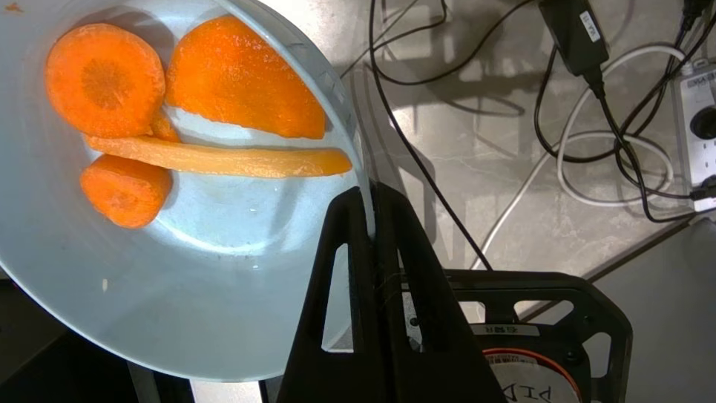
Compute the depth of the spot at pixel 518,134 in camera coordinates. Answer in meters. about 0.768 m
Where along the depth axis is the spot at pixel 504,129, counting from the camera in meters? about 0.766 m
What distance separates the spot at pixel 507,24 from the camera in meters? about 0.700 m
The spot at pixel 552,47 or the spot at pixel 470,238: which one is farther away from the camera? the spot at pixel 470,238
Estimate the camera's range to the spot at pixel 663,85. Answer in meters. about 0.723 m
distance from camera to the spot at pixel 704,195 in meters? about 0.780 m
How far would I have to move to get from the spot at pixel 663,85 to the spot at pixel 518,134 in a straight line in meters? about 0.208 m
